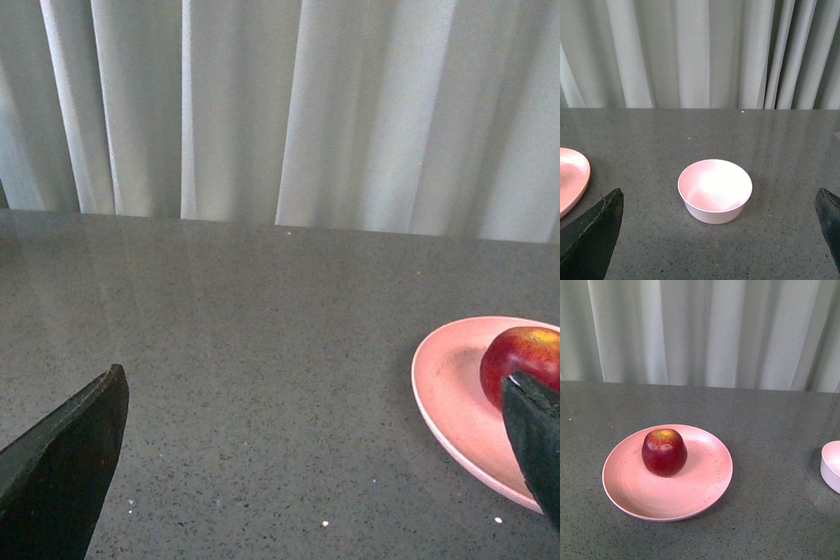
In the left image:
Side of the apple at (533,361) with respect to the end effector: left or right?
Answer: right
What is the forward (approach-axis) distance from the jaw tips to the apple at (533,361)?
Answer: 8.3 in
